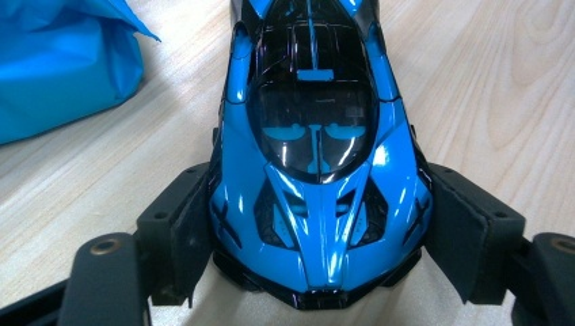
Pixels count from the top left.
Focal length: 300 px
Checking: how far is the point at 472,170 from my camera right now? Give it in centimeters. Roughly 11.8 cm from the viewpoint.
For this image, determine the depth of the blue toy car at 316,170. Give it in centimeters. Approximately 8.0 cm.
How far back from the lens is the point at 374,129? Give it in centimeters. I'd say 8.6 cm.
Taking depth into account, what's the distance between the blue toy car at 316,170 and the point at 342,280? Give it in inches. They're about 1.1 in apart.
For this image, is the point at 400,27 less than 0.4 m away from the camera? yes
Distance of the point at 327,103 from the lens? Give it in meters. Around 0.087 m.
